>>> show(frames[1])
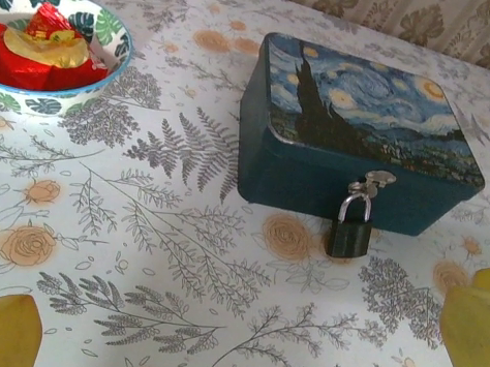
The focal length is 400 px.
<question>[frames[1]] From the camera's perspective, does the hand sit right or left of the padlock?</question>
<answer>Left</answer>
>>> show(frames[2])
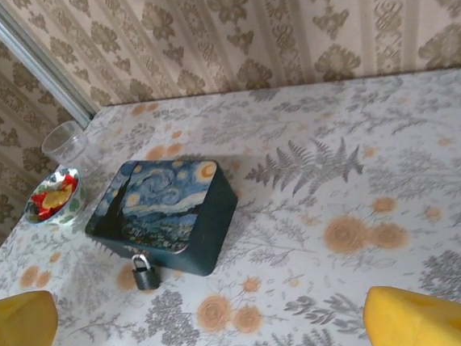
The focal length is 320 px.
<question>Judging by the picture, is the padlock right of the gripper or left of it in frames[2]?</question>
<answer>Left</answer>
